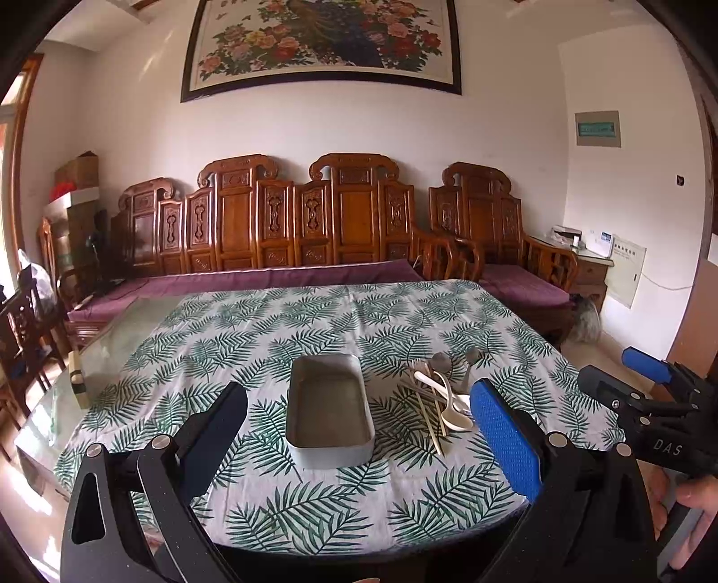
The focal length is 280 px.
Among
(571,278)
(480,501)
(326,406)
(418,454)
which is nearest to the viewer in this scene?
(480,501)

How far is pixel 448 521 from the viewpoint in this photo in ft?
0.85

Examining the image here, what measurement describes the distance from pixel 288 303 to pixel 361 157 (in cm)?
108.4

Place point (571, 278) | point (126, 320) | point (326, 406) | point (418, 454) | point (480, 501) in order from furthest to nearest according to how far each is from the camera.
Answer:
point (571, 278)
point (126, 320)
point (326, 406)
point (418, 454)
point (480, 501)

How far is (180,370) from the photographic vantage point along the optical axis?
511 mm

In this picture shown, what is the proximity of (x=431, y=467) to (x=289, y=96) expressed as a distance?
1839 mm

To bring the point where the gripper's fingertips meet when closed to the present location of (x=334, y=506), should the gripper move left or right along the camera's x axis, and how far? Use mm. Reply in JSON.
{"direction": "left", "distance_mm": 31}

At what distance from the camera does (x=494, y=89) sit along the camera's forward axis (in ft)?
4.32

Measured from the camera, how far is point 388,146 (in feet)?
4.84

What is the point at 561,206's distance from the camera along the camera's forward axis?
169.6 centimetres

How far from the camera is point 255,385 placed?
49.7cm

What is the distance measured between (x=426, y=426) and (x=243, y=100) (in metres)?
1.86

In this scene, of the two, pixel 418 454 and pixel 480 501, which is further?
pixel 418 454

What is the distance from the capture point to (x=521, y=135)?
146.7 cm

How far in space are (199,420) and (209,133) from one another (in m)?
1.86

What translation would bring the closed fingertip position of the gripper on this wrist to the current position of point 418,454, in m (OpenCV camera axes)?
(0.091, 0.190, 0.234)

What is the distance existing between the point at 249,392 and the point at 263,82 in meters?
1.72

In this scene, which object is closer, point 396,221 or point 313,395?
point 313,395

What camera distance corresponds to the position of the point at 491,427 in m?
0.09

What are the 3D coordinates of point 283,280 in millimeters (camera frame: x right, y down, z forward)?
(-375, -121, 1337)

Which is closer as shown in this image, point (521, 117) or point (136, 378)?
point (136, 378)

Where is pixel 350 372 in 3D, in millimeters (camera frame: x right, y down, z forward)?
(-15, 129, 519)

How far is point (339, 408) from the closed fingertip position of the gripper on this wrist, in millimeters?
356

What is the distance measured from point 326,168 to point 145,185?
125.4 centimetres

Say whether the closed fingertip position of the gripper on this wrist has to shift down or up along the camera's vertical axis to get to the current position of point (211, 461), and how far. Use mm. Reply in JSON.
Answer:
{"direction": "down", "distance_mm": 21}

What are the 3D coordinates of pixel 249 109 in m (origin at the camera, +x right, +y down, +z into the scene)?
(-0.664, -1.193, 1.275)

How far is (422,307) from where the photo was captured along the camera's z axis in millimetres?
823
